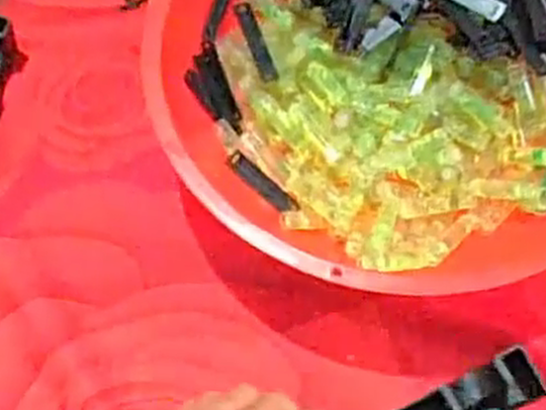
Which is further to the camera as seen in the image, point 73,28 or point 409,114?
point 73,28

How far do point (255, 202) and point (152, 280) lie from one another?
0.070 meters

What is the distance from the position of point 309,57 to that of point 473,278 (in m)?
0.159

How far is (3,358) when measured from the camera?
1.298 ft

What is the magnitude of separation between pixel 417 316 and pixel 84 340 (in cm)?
17.2

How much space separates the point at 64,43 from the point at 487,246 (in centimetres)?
27.7

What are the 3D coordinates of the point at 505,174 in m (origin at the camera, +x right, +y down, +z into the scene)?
(0.126, -0.016, 0.428)

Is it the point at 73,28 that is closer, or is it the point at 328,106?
the point at 328,106

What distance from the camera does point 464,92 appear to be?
43.1 centimetres

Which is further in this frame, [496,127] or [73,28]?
[73,28]

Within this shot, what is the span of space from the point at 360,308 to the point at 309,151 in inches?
3.49

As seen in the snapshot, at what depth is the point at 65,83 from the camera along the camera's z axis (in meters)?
0.475

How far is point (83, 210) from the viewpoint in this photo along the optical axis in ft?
1.451

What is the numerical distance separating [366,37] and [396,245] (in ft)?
0.382

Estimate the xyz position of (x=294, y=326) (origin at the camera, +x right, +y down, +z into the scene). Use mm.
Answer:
(11, 64, 411)

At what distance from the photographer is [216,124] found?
42.5 cm

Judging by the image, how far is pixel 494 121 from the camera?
17.00 inches

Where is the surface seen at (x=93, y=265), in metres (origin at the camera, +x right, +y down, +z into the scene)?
(-0.096, 0.033, 0.426)

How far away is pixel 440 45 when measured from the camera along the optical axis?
1.411 feet

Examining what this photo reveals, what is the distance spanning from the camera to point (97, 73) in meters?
0.478

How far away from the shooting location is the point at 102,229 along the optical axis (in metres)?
0.438
